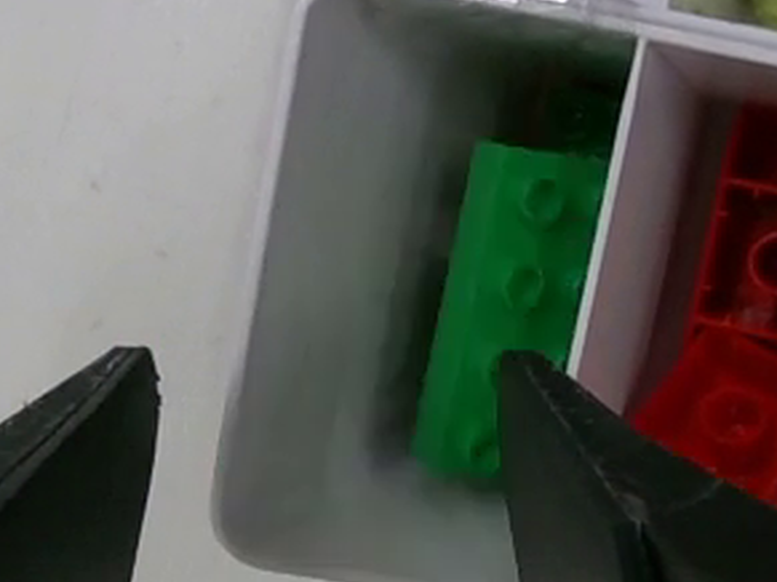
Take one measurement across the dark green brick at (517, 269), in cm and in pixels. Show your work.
True size ≈ 6.3 cm
Endpoints: (472, 480), (542, 153)
Size in the image = √((542 − 472)² + (480 − 153)²) = 334 px
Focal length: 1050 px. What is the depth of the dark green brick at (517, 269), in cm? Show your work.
Depth = focal length × true size / size in the image = 1050 × 6.3 / 334 = 19.8 cm
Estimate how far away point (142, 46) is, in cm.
33.0
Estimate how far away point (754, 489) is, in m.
0.210
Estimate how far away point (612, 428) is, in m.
0.109
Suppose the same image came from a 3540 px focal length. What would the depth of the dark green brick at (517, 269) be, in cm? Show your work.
Depth = focal length × true size / size in the image = 3540 × 6.3 / 334 = 66.8 cm
